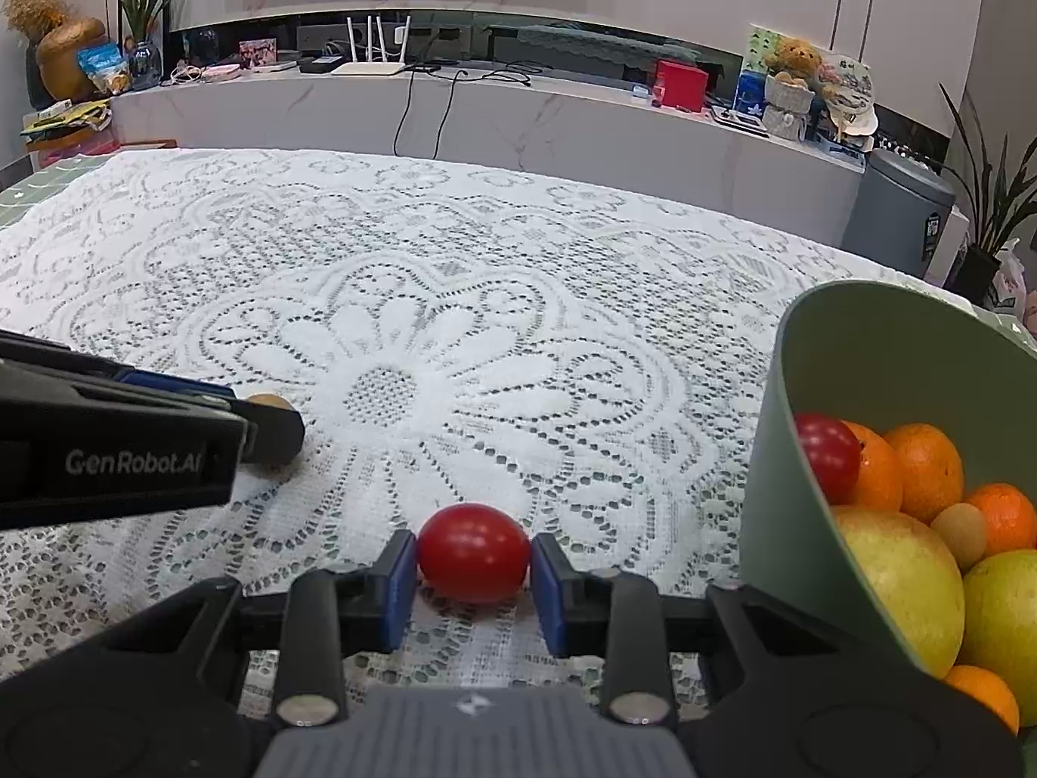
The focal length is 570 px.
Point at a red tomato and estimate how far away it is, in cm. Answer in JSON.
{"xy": [473, 553], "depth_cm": 14.8}
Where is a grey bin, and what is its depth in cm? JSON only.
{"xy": [901, 208], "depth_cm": 96.2}
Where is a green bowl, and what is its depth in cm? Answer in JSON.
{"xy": [876, 355], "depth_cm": 17.3}
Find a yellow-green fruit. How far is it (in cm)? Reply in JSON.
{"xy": [905, 559], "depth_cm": 10.7}
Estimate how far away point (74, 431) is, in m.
0.068
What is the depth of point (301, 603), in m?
0.084
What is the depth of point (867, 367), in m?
0.174
